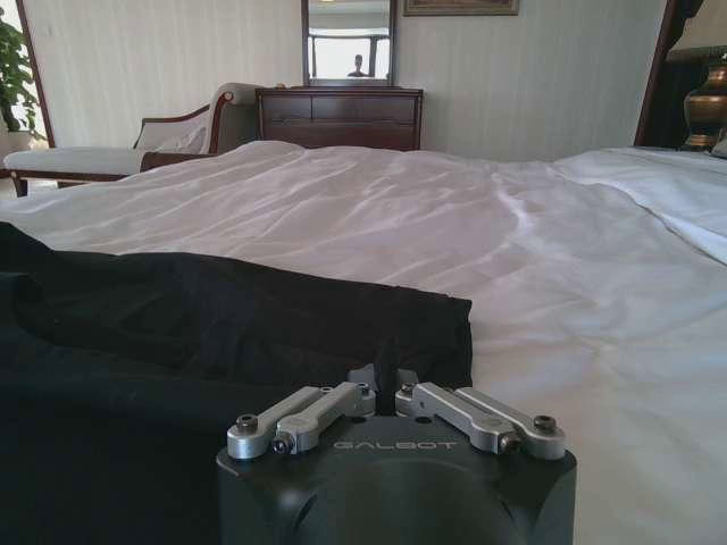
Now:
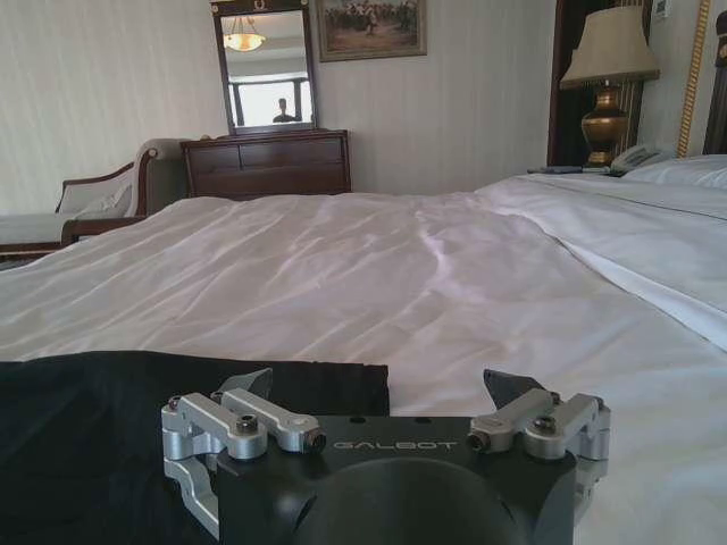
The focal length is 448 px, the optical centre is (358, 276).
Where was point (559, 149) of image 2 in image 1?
[651, 128]
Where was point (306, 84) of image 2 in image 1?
[383, 42]
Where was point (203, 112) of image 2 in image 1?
[280, 62]
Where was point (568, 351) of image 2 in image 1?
[667, 312]
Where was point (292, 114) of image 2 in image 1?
[366, 71]
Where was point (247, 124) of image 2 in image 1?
[321, 77]
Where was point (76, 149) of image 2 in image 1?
[157, 87]
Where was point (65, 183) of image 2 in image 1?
[144, 120]
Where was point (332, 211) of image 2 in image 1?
[405, 165]
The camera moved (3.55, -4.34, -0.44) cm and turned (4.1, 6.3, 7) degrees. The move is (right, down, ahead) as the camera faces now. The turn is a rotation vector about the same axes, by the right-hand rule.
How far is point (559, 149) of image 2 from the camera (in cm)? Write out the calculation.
Same point in image 1: (651, 128)
Lens distortion: small
Corrected for the turn = (651, 128) rotated by (-4.1, -6.3, -7) degrees = (564, 142)
Parallax in y = 142 - 149 = -7 px, too small to triangulate
Depth ≈ 337.5 cm
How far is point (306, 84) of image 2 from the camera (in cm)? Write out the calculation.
Same point in image 1: (383, 42)
Lens distortion: small
Corrected for the turn = (383, 42) rotated by (-4.1, -6.3, -7) degrees = (308, 82)
Parallax in x = 308 - 306 = 2 px, too small to triangulate
Depth ≈ 336.7 cm
